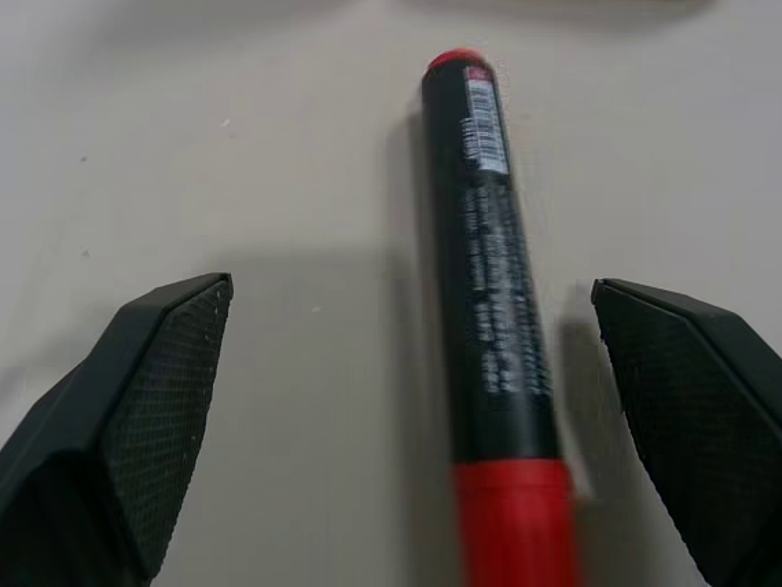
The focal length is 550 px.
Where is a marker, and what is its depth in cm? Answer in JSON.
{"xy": [510, 473], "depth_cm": 8.1}
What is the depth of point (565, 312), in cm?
10.8
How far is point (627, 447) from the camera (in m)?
0.095
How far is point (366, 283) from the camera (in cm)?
11.6
